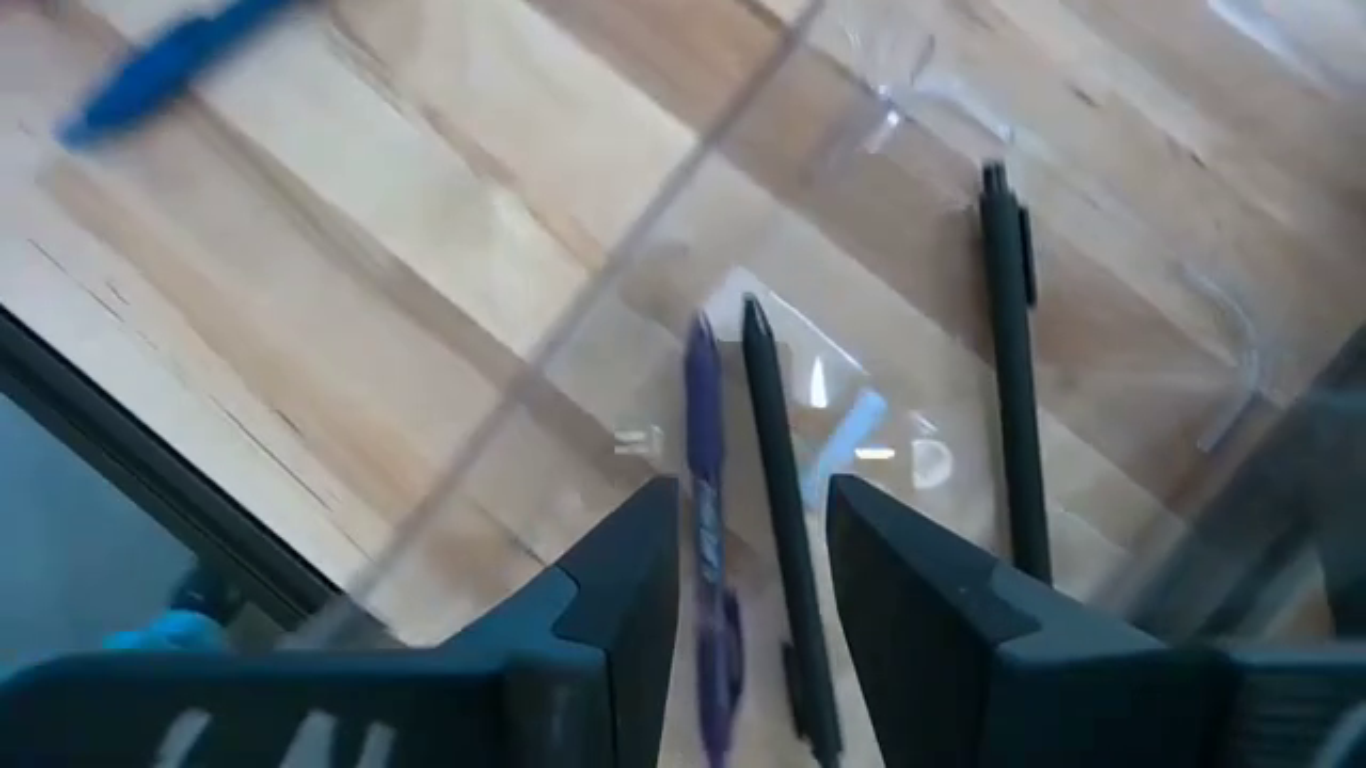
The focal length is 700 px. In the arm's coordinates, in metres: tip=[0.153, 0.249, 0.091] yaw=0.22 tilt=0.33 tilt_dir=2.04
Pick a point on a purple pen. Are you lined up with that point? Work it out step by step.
Purple pen: pixel (701, 461)
Spot straight below the gripper: (761, 437)
Offset right in the image ≈ -0.018 m
Offset up in the image ≈ -0.007 m
Image right, in the arm's axes = (cos(yaw), sin(yaw)) = (cos(0.22), sin(0.22)) = (0.976, 0.218)
Image up, in the arm's axes = (-sin(yaw), cos(yaw)) = (-0.218, 0.976)
Move = offset right · image right + offset up · image up = -0.018 · (0.976, 0.218) + (-0.007) · (-0.218, 0.976) = (-0.016, -0.011) m
Target = tip + move = (0.153, 0.249) + (-0.016, -0.011) = (0.137, 0.238) m
Distance to move = √((-0.016)² + (-0.011)²) = 0.019 m
Lined up (within 0.02 m)? 0.019 < 0.02, so yes
